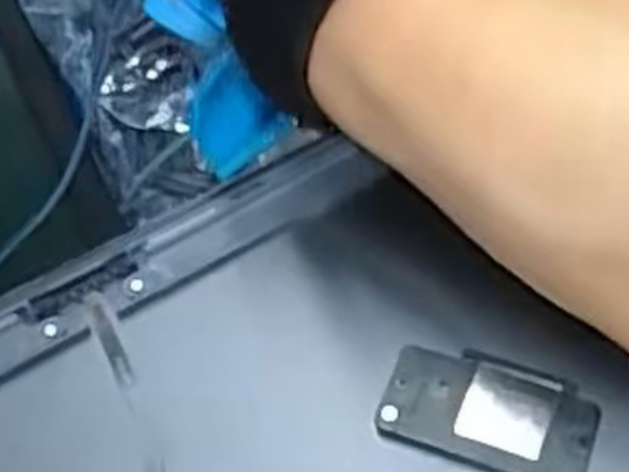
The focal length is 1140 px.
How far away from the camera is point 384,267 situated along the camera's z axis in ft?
0.770

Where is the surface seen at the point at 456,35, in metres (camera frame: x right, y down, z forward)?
(0.022, -0.031, 0.173)

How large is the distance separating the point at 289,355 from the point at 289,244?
24 mm

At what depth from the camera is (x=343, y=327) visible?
23.0cm

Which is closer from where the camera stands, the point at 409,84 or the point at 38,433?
the point at 409,84

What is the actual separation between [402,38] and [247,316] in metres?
0.082

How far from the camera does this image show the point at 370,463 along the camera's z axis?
21.7 cm

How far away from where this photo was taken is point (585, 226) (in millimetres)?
166

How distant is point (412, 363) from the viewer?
0.729 ft

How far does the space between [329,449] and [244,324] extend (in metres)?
0.032

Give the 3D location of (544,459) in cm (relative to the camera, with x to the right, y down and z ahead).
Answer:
(4.3, 4.1, 21.1)

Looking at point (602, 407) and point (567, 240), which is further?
point (602, 407)

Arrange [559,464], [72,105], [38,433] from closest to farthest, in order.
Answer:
[559,464], [38,433], [72,105]

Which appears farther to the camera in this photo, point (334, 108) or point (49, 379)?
point (49, 379)

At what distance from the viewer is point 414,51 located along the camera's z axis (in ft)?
0.571

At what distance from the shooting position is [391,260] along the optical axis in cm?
23.6

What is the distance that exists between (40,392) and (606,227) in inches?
4.88

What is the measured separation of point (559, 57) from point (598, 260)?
0.103ft

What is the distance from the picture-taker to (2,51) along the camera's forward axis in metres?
0.416

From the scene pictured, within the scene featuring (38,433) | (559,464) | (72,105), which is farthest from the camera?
(72,105)

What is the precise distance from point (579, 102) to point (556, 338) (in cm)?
7.0

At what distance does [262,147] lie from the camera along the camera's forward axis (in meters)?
0.232

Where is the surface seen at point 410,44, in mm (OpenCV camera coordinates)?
(15, -30, 174)
